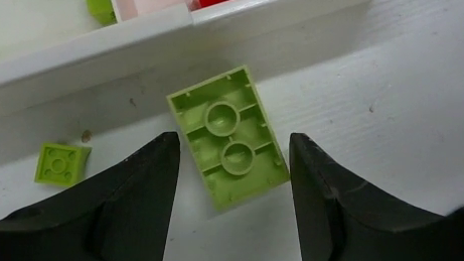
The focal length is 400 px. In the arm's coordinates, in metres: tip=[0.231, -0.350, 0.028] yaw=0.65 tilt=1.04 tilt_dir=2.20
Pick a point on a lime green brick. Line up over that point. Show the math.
Lime green brick: at (61, 163)
Going straight down, the gripper lands at: (239, 141)
Offset right in the image ~ -0.072 m
Offset up in the image ~ -0.008 m
Image right, in the arm's axes = (cos(yaw), sin(yaw)) = (cos(0.65), sin(0.65)) = (0.796, 0.605)
Image up, in the arm's axes = (-sin(yaw), cos(yaw)) = (-0.605, 0.796)
Move = offset right * image right + offset up * image up = -0.072 * (0.796, 0.605) + (-0.008) * (-0.605, 0.796) = (-0.052, -0.050) m
New position = tip + move = (0.231, -0.350) + (-0.052, -0.050) = (0.179, -0.400) m
Distance to move = sqrt((-0.052)**2 + (-0.050)**2) = 0.072 m
Lined up already (within 0.02 m)? 0.072 >= 0.02, so no
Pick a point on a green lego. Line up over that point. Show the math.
Green lego: at (219, 115)
Going straight down, the gripper lands at: (239, 141)
Offset right in the image ~ -0.008 m
Offset up in the image ~ 0.010 m
Image right, in the arm's axes = (cos(yaw), sin(yaw)) = (cos(0.65), sin(0.65)) = (0.796, 0.605)
Image up, in the arm's axes = (-sin(yaw), cos(yaw)) = (-0.605, 0.796)
Move = offset right * image right + offset up * image up = -0.008 * (0.796, 0.605) + 0.010 * (-0.605, 0.796) = (-0.012, 0.003) m
New position = tip + move = (0.231, -0.350) + (-0.012, 0.003) = (0.219, -0.347) m
Distance to move = sqrt((-0.012)**2 + 0.003**2) = 0.012 m
Lined up already (within 0.02 m)? 0.012 < 0.02, so yes
